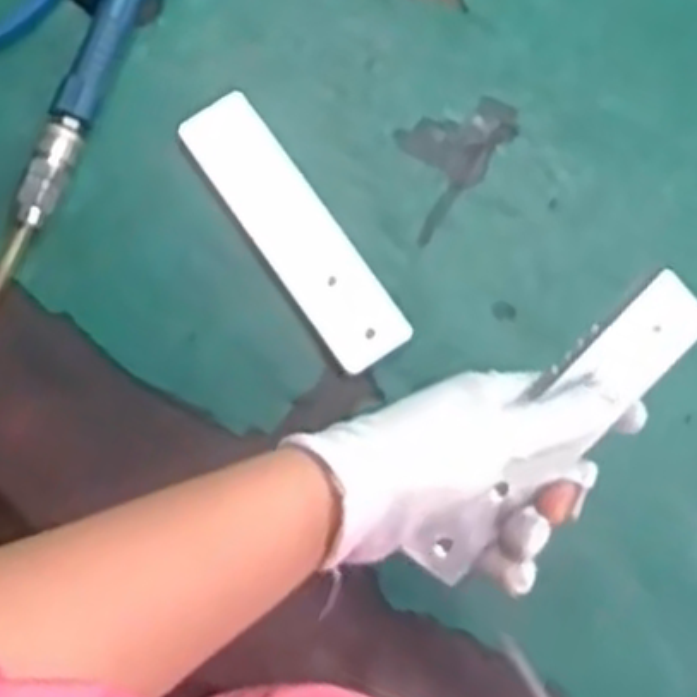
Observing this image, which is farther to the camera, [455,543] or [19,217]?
[19,217]

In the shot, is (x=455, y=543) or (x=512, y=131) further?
(x=512, y=131)

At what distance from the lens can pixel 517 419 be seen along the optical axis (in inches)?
19.85

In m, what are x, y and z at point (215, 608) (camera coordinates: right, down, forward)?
(-0.049, 0.095, 0.472)

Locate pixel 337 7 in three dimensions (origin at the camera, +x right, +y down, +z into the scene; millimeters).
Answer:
(-6, -184, 684)

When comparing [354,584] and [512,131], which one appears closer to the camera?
[354,584]

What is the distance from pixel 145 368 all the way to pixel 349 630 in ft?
0.532

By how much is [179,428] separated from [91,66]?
194 millimetres

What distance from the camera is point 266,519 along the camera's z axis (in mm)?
478

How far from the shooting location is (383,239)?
0.655m

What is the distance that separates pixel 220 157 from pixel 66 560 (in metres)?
0.258

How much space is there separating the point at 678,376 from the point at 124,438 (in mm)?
280

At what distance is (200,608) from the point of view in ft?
1.534

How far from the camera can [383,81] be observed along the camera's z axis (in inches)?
26.59

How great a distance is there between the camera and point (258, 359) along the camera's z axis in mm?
635

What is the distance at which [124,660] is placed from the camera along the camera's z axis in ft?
1.479

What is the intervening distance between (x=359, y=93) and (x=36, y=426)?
24.0 cm

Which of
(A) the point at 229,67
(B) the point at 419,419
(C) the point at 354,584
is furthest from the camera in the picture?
(A) the point at 229,67

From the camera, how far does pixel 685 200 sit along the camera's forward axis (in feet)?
2.200

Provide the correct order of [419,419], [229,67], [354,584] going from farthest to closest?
1. [229,67]
2. [354,584]
3. [419,419]

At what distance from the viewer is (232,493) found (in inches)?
18.96

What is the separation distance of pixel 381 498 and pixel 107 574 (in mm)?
106

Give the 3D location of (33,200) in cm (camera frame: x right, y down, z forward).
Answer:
(-15.7, -7.4, 62.9)
